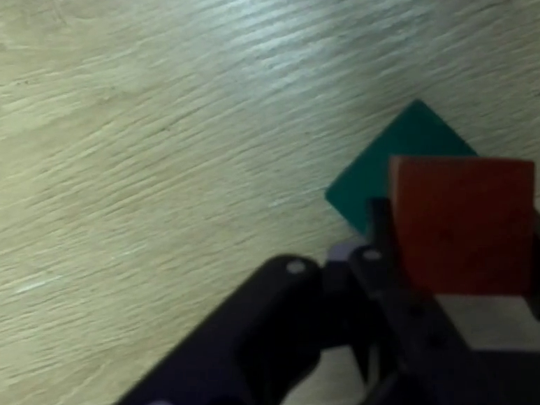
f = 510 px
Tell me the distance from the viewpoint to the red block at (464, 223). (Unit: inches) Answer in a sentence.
The distance between the lens and the red block at (464, 223) is 5.7 inches.
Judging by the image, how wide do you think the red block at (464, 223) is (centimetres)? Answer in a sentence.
To fit around the red block at (464, 223), the fingers should spread 3.9 centimetres.
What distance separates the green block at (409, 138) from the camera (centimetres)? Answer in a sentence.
The green block at (409, 138) has a depth from the camera of 18.7 centimetres.
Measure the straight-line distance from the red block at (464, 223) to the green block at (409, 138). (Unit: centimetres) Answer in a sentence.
The Euclidean distance from the red block at (464, 223) to the green block at (409, 138) measures 5.1 centimetres.
